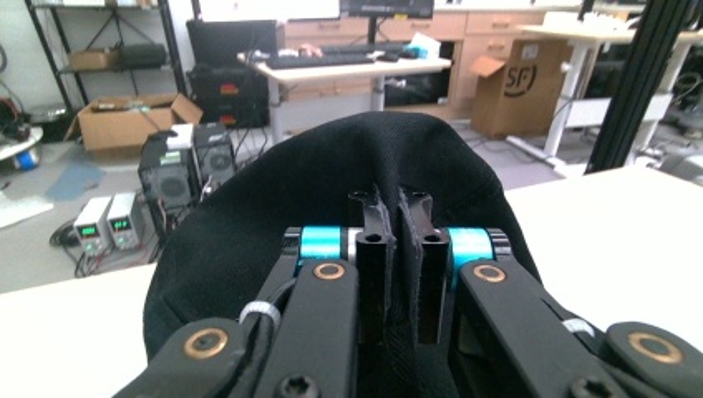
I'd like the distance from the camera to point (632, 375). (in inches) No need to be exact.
2 inches
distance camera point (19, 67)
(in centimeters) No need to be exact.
236 centimeters
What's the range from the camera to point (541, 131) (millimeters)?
2561 millimeters
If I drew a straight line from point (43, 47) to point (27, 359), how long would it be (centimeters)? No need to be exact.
266 centimeters
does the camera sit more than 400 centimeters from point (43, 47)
no
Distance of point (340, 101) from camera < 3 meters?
yes
